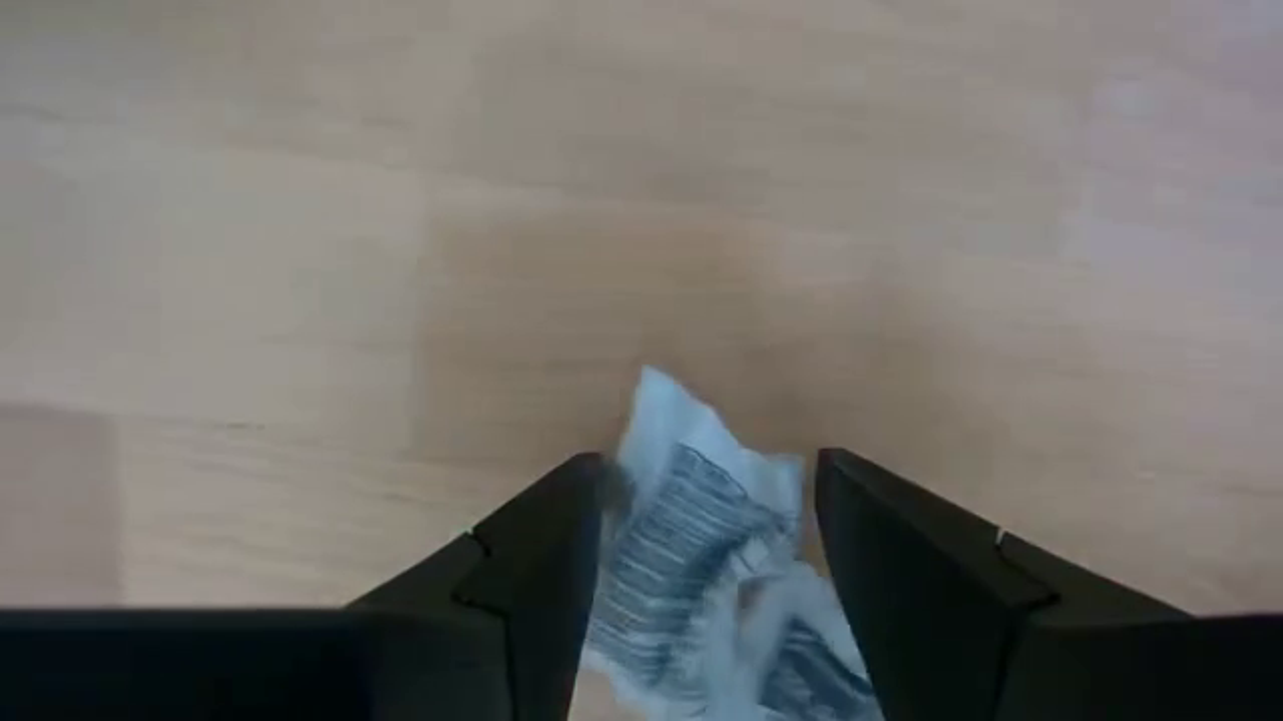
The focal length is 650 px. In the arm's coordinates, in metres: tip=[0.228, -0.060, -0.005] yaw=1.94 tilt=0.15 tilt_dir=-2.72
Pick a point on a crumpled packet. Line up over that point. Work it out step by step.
Crumpled packet: pixel (690, 525)
Going straight down, the gripper lands at: (708, 473)
Offset right in the picture ≈ -0.004 m
Offset up in the picture ≈ -0.007 m
Picture right, in the arm's axes = (cos(yaw), sin(yaw)) = (cos(1.94), sin(1.94)) = (-0.361, 0.933)
Picture up, in the arm's axes = (-sin(yaw), cos(yaw)) = (-0.933, -0.361)
Move = offset right × picture right + offset up × picture up = -0.004 × (-0.361, 0.933) + (-0.007) × (-0.933, -0.361) = (0.008, -0.001) m
Target = tip + move = (0.228, -0.060) + (0.008, -0.001) = (0.236, -0.061) m
Length of the move = √(0.008² + (-0.001)²) = 0.008 m
Lined up already (within 0.02 m)? 0.008 < 0.02, so yes
